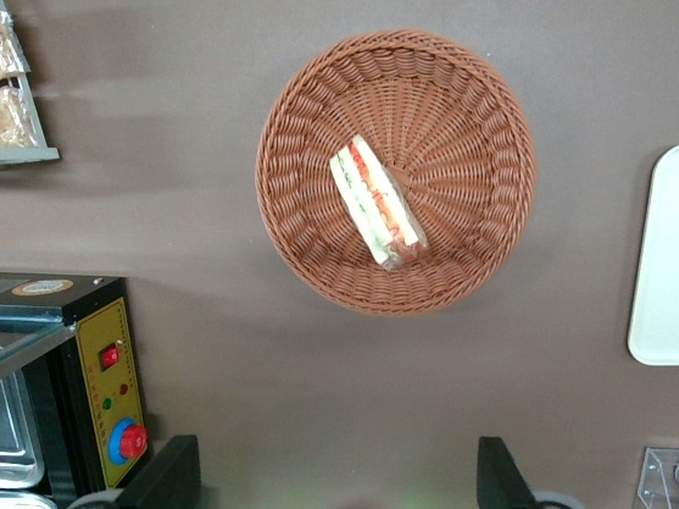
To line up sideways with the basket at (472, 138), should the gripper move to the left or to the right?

Right.

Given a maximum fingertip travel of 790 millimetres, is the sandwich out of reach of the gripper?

No.

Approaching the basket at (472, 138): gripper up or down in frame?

Up.

